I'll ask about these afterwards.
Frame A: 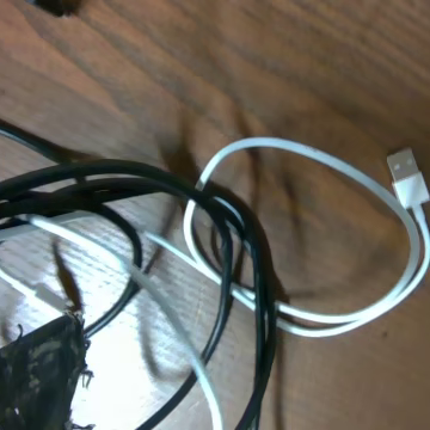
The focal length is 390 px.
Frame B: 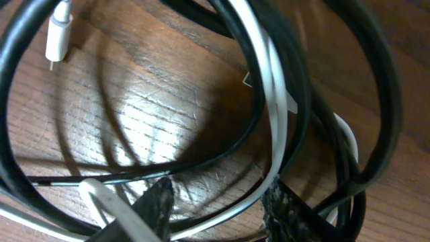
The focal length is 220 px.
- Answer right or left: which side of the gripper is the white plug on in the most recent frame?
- left
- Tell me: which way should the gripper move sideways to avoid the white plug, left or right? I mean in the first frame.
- left
